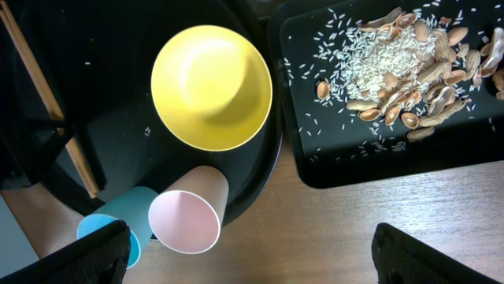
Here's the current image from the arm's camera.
Q: Relative to my gripper, is the black rectangular tray at column 465, row 143 on the left or the right?
A: Right.
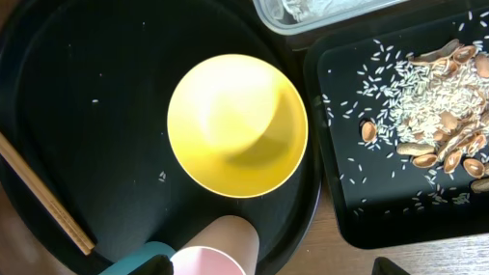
Q: Relative to my gripper, is the black rectangular tray at column 382, row 220 on the left or the right?
A: Right.
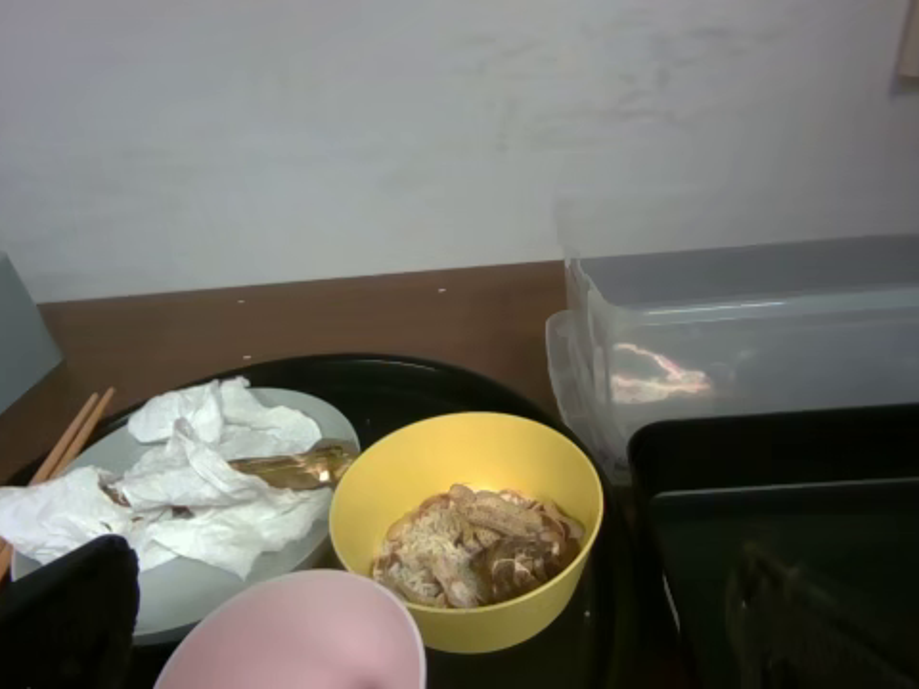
Q: Relative to my gripper, is the yellow bowl at column 487, row 450 on the left or the right?
A: Right.
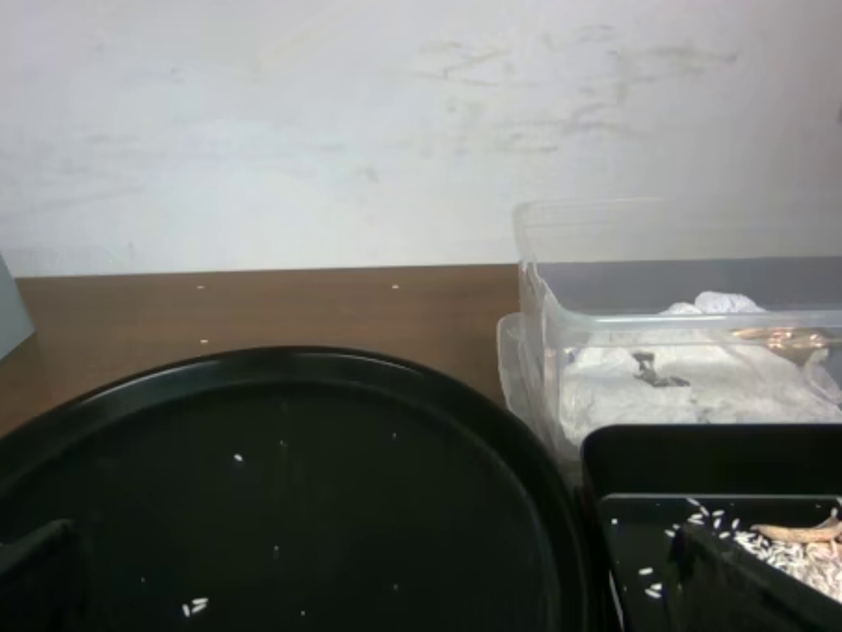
Q: Relative to my gripper, is the black rectangular tray at column 770, row 473 on the left or the right?
A: Right.
